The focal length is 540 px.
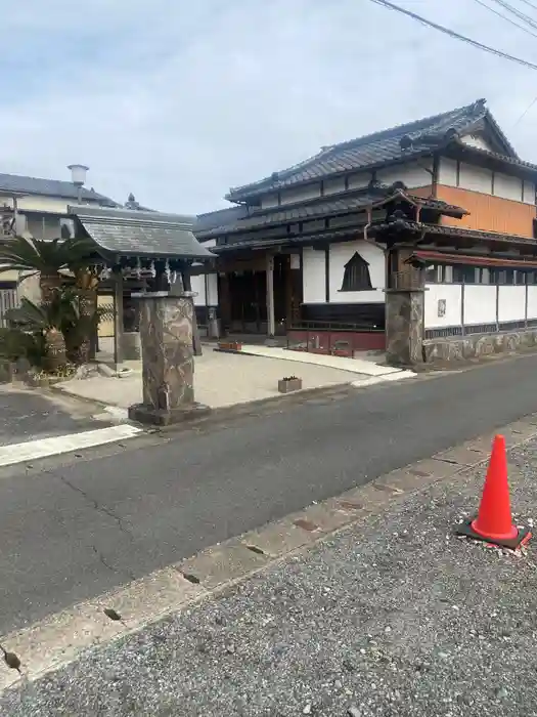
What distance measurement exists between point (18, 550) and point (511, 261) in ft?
58.2

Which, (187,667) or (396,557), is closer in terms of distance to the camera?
(187,667)

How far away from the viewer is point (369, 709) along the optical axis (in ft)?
7.64

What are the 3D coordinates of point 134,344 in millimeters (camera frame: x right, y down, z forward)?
(-3680, -379, 14766)

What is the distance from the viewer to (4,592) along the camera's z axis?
3.35 meters

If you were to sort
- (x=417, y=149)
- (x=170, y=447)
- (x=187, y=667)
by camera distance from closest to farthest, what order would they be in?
1. (x=187, y=667)
2. (x=170, y=447)
3. (x=417, y=149)

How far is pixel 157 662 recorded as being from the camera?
104 inches

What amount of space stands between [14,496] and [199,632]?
296cm

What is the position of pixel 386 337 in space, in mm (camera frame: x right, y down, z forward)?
(3244, -578, 14828)

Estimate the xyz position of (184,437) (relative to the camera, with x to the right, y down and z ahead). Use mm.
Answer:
(-1120, 1059, 7180)

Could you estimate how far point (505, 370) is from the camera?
1355 centimetres

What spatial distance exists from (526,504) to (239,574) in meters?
2.68

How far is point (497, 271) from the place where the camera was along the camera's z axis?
1800cm

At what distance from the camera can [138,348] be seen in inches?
579

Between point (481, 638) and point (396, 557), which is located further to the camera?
point (396, 557)

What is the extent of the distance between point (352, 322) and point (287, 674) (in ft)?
48.0

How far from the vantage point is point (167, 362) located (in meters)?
7.82

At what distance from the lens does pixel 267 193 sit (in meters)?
21.5

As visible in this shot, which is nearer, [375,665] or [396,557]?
[375,665]

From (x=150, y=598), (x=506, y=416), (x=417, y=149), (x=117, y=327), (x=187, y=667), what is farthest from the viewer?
(x=417, y=149)

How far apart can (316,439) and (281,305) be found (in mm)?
13093

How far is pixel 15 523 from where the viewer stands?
174 inches

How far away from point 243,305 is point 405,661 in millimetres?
19233
